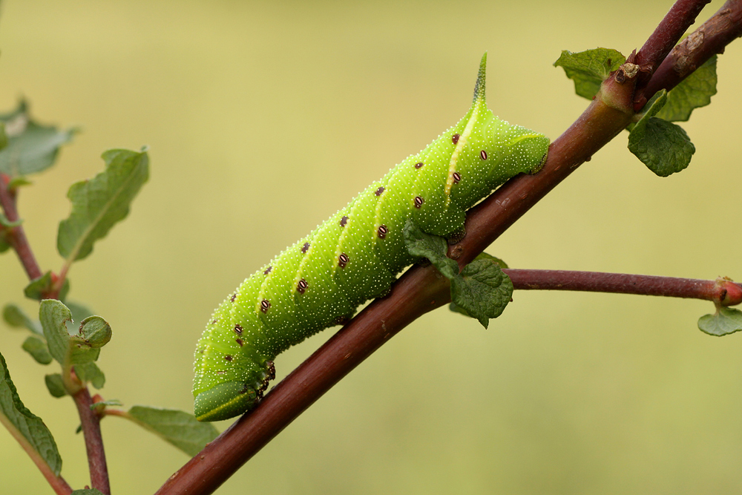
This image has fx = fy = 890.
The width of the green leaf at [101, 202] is 0.010 metres.
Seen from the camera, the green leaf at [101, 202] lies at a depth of 0.157 metres.
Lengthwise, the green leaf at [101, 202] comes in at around 0.023 metres.
